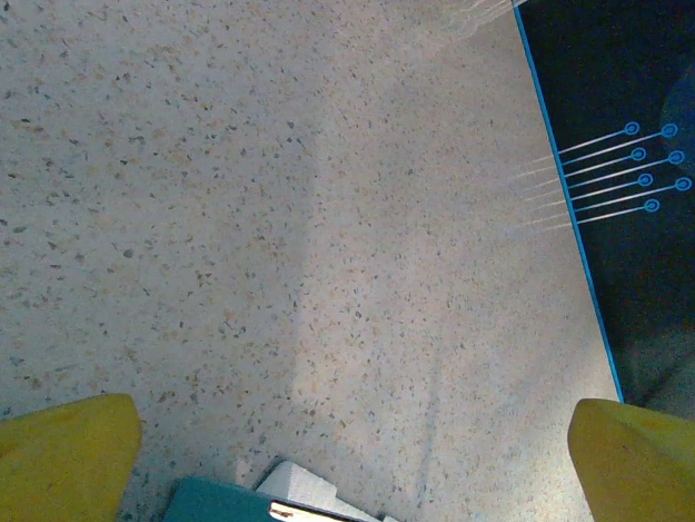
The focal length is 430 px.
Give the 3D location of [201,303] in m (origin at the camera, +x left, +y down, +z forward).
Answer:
(0.057, 0.016, 0.168)

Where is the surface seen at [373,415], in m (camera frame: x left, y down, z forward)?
(-0.013, 0.081, 0.228)

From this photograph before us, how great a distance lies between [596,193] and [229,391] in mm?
646

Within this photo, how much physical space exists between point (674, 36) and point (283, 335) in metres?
0.657

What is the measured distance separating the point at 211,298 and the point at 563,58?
670 millimetres

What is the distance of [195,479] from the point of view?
0.143m

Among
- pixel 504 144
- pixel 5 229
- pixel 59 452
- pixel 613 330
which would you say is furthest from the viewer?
pixel 613 330

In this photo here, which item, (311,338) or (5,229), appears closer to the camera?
(5,229)

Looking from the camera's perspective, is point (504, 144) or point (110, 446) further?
point (504, 144)

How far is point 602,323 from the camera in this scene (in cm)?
65.3

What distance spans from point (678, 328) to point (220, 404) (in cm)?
67.7

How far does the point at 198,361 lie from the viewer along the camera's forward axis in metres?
0.162

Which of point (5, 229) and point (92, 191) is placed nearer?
point (5, 229)

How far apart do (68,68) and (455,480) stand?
0.952ft

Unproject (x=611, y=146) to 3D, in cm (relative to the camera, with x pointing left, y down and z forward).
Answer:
(-37.8, -16.4, 61.7)

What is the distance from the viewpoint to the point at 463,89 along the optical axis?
1.332ft

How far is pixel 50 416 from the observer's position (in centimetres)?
7.9

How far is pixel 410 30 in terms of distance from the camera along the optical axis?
35.0 centimetres

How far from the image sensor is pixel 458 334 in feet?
1.017

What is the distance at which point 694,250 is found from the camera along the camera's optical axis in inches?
22.79

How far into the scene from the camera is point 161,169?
16.6cm

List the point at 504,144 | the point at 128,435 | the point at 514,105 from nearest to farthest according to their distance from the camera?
the point at 128,435 < the point at 504,144 < the point at 514,105

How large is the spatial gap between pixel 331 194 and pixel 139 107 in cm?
10.5
